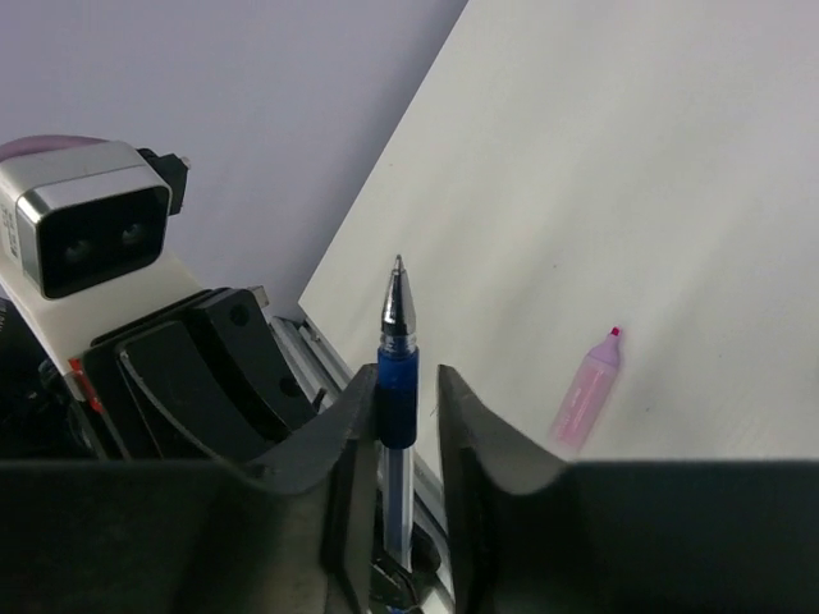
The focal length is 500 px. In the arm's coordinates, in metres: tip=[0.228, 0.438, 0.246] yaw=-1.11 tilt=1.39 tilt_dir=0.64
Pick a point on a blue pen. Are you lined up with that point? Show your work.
Blue pen: at (397, 393)
Where the gripper would land if lowered vertically: (675, 463)
Offset right in the picture ≈ 0.015 m (measured in the arm's xy plane; from this camera angle, the point appears left of the landing spot)
Offset up in the picture ≈ -0.012 m (measured in the arm's xy plane; from this camera angle, the point appears above the landing spot)
Picture right, in the arm's axes = (cos(yaw), sin(yaw)) = (cos(-1.11), sin(-1.11)) = (0.445, -0.896)
Picture up, in the arm's axes = (-sin(yaw), cos(yaw)) = (0.896, 0.445)
Move = offset right × picture right + offset up × picture up = 0.015 × (0.445, -0.896) + (-0.012) × (0.896, 0.445) = (-0.004, -0.019) m
Target = tip + move = (0.228, 0.438) + (-0.004, -0.019) = (0.224, 0.419) m
Length of the move = √((-0.004)² + (-0.019)²) = 0.019 m
Lined up (within 0.02 m)? 0.019 < 0.02, so yes
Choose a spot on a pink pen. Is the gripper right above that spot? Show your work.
Pink pen: at (581, 406)
Where the gripper would land if lowered vertically: (675, 463)
Offset right in the picture ≈ -0.049 m
Offset up in the picture ≈ 0.043 m
Picture right, in the arm's axes = (cos(yaw), sin(yaw)) = (cos(-1.11), sin(-1.11)) = (0.445, -0.896)
Picture up, in the arm's axes = (-sin(yaw), cos(yaw)) = (0.896, 0.445)
Move = offset right × picture right + offset up × picture up = -0.049 × (0.445, -0.896) + 0.043 × (0.896, 0.445) = (0.017, 0.063) m
Target = tip + move = (0.228, 0.438) + (0.017, 0.063) = (0.245, 0.501) m
Length of the move = √(0.017² + 0.063²) = 0.065 m
Lined up (within 0.02 m)? 0.065 ≥ 0.02, so no
